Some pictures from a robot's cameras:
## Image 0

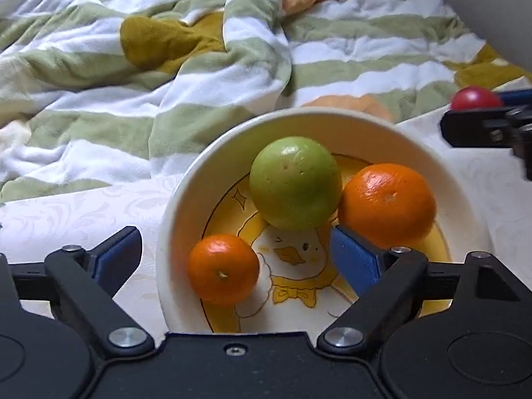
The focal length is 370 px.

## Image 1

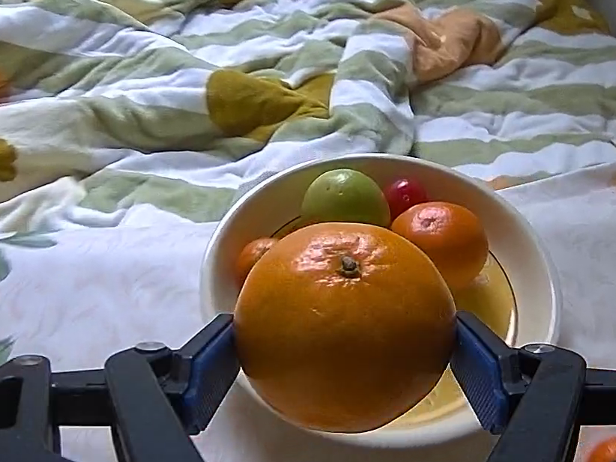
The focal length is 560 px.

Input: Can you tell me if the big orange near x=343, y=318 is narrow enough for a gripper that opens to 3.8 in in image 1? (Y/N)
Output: Y
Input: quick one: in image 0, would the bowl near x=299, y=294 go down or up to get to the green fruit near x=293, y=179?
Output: up
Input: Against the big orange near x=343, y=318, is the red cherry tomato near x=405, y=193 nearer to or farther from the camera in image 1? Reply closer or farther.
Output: farther
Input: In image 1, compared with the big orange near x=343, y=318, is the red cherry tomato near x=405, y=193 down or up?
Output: up
